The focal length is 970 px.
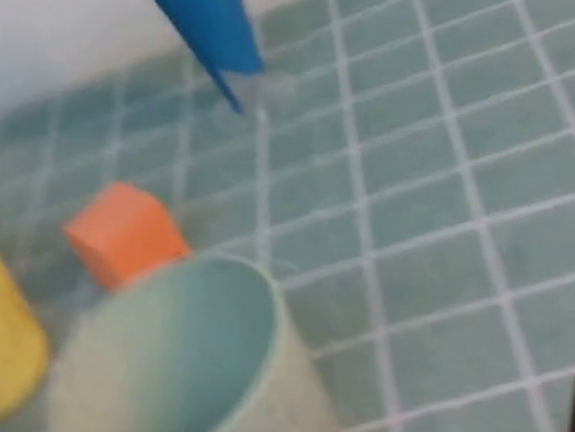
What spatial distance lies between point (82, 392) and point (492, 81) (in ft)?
0.699

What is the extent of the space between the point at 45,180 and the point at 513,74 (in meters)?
0.230

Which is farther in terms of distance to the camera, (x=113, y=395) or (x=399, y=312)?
(x=399, y=312)

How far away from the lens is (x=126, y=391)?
11.14 inches

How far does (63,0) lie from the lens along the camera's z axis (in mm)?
514

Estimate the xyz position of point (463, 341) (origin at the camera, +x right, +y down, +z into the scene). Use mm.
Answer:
(55, 39, 309)

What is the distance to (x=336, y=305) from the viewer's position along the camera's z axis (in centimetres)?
34.1

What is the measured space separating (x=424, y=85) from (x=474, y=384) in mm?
153

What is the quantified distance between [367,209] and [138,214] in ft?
0.289

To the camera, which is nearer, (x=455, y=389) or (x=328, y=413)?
(x=328, y=413)

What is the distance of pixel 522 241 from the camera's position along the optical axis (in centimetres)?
32.8

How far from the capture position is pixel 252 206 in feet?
1.302

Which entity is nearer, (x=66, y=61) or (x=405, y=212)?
(x=405, y=212)

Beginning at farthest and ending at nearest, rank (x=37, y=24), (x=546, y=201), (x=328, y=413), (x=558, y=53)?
(x=37, y=24) > (x=558, y=53) > (x=546, y=201) > (x=328, y=413)

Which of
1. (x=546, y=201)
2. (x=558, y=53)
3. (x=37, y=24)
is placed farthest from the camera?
(x=37, y=24)

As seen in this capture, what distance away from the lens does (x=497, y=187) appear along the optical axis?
351 mm

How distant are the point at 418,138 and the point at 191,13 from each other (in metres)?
0.116

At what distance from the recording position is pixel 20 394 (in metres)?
0.394

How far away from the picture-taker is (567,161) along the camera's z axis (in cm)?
34.6

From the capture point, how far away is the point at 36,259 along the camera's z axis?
17.17 inches

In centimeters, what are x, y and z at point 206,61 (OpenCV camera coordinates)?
(-3.7, -7.0, 43.5)

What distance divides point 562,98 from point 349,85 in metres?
0.098

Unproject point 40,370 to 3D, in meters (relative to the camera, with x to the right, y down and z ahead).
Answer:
(-0.101, 0.063, 0.399)
